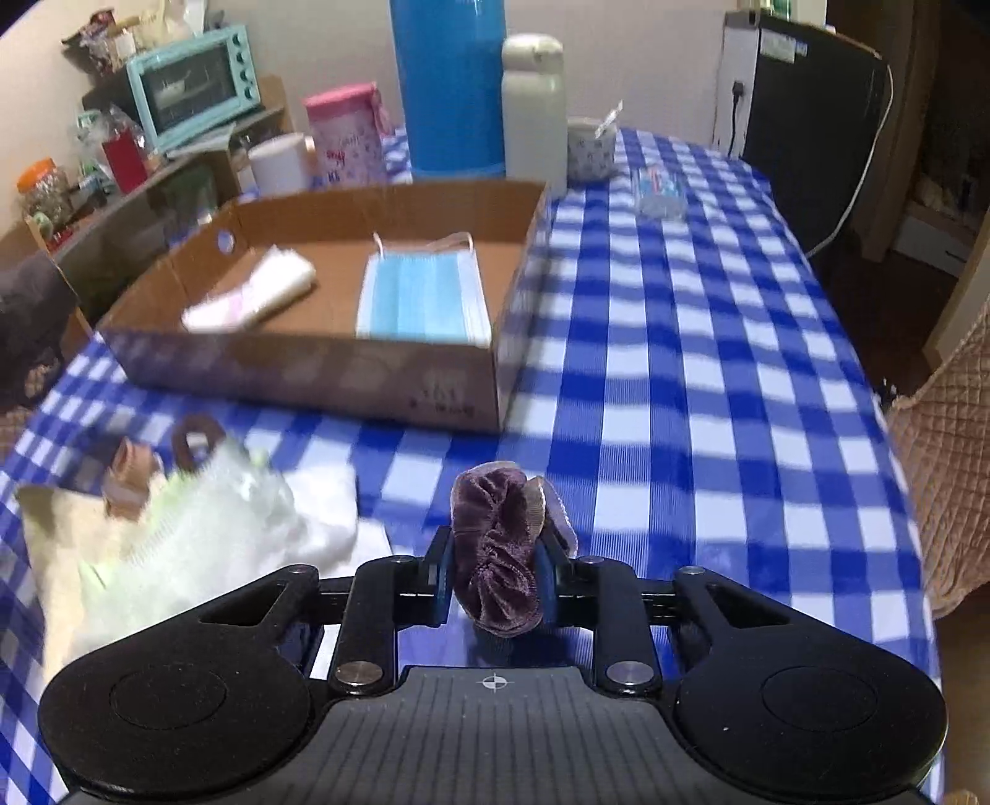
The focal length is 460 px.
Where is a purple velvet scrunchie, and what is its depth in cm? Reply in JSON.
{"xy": [493, 540], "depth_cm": 13.3}
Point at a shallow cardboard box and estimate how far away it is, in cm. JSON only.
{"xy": [301, 359], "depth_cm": 24.3}
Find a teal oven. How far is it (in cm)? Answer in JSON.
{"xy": [193, 85], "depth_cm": 78.7}
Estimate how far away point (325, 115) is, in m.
0.437
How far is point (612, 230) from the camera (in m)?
0.415
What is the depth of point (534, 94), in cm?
36.6
